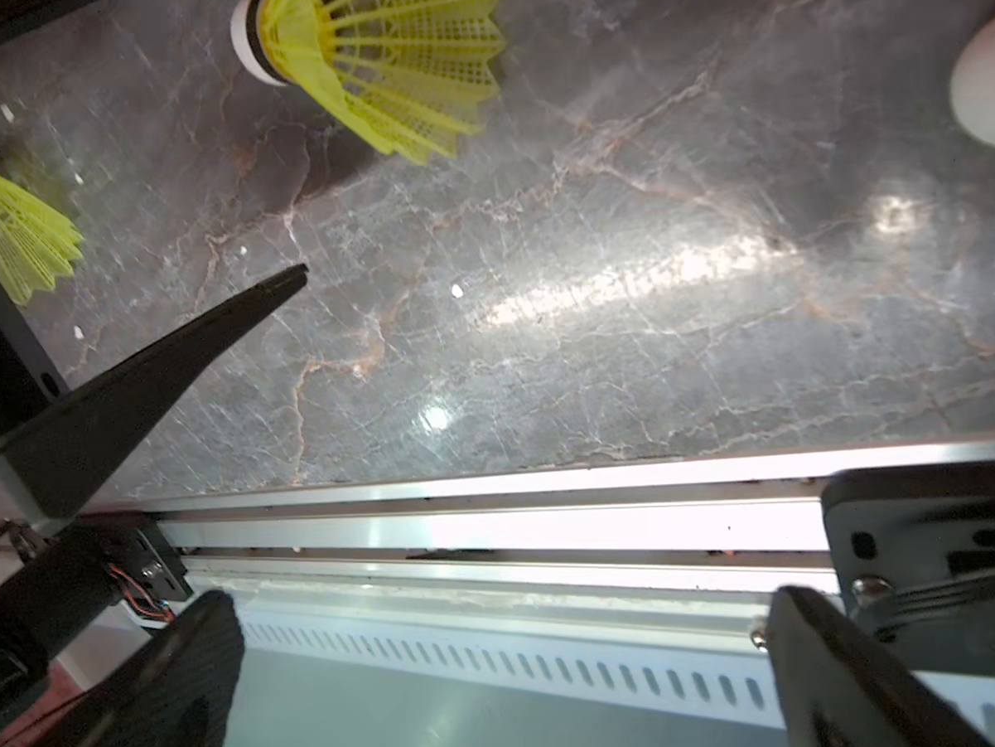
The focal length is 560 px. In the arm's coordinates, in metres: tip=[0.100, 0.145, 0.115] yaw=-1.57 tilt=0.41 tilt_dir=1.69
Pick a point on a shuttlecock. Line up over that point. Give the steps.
Shuttlecock: pixel (371, 26)
Going straight down, the gripper lands at: (638, 315)
Offset right in the image ≈ -0.088 m
Offset up in the image ≈ 0.078 m
Image right, in the arm's axes = (cos(yaw), sin(yaw)) = (cos(-1.57), sin(-1.57)) = (0.001, -1.000)
Image up, in the arm's axes = (-sin(yaw), cos(yaw)) = (1.000, 0.001)
Move = offset right * image right + offset up * image up = -0.088 * (0.001, -1.000) + 0.078 * (1.000, 0.001) = (0.078, 0.088) m
Target = tip + move = (0.100, 0.145) + (0.078, 0.088) = (0.178, 0.233) m
Length of the move = sqrt(0.078^2 + 0.088^2) = 0.118 m
Already lined up (within 0.02 m)? 0.118 >= 0.02, so no
